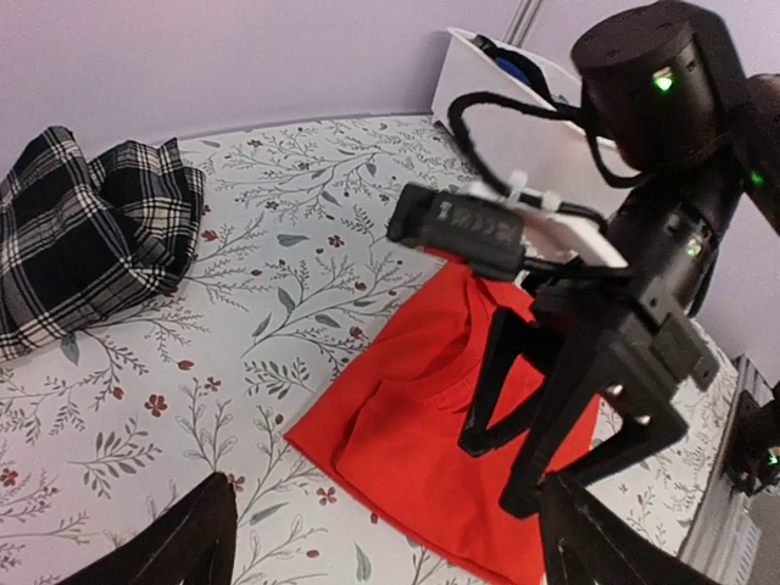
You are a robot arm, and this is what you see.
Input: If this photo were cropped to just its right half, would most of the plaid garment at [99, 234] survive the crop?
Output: No.
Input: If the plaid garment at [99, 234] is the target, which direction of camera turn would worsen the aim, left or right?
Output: Right.
